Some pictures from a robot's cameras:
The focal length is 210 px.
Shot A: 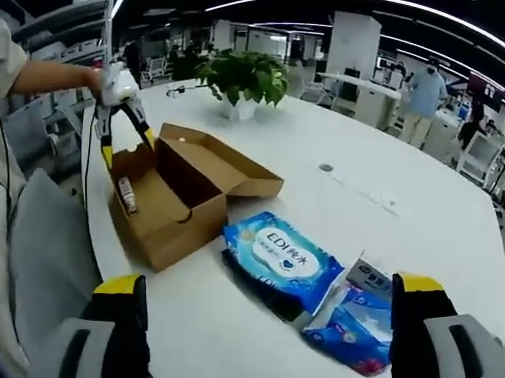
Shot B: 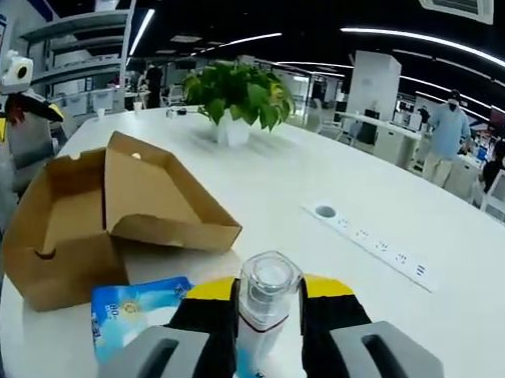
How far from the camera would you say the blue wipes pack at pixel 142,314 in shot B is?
approximately 14 cm
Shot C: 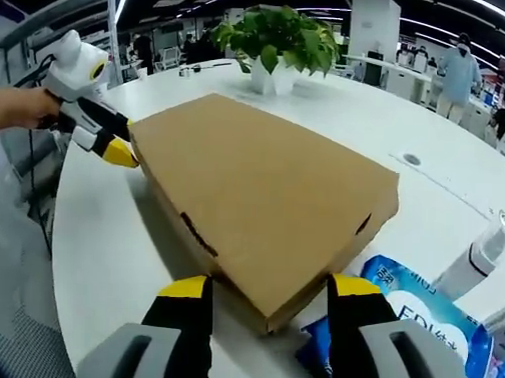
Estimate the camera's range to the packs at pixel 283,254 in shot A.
approximately 30 cm
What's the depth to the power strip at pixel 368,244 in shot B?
approximately 30 cm
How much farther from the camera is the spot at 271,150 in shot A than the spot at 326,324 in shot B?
57 cm
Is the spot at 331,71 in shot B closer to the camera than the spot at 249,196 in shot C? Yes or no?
no
